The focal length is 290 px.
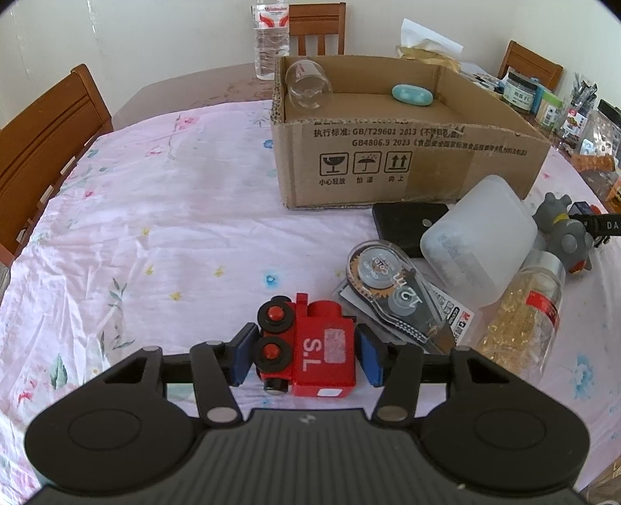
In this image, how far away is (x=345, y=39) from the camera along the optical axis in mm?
1012

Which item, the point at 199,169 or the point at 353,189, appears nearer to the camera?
the point at 353,189

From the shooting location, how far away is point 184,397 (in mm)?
139

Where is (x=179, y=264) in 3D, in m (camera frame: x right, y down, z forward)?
(-0.092, 0.003, 0.196)

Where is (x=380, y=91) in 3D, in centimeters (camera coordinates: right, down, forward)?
(11.1, -25.2, 36.8)

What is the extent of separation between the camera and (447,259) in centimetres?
15.6

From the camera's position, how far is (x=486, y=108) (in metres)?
0.264

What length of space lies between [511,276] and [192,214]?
24.0 cm

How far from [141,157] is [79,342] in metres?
0.236

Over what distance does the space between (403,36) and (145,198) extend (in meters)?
0.564

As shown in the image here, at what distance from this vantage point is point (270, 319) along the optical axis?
13.5 centimetres

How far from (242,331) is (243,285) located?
62 millimetres

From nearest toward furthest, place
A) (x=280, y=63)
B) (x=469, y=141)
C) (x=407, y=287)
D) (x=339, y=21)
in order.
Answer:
(x=407, y=287) → (x=469, y=141) → (x=280, y=63) → (x=339, y=21)

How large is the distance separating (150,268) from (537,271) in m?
0.266

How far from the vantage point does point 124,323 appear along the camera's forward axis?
0.540 feet

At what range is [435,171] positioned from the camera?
0.203m

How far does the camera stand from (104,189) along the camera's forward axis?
25.9 centimetres

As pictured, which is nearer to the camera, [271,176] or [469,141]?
[469,141]

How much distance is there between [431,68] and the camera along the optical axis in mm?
337

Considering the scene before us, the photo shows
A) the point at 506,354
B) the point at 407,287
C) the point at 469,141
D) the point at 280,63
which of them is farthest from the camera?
the point at 280,63

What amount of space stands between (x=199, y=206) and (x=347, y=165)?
0.127m

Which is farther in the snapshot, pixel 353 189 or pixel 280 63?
pixel 280 63

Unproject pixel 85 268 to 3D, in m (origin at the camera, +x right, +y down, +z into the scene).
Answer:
(-0.186, 0.006, 0.192)
